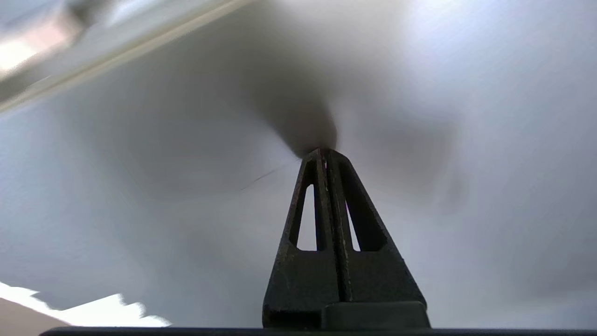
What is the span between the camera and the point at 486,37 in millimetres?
175

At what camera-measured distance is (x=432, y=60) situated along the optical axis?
181 mm

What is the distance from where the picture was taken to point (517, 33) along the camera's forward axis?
0.573ft

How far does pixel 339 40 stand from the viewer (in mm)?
169

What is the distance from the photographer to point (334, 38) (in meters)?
0.168

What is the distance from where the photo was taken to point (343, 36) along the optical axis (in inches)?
6.72

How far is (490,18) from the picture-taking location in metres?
0.171

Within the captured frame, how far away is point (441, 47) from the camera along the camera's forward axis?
7.04 inches
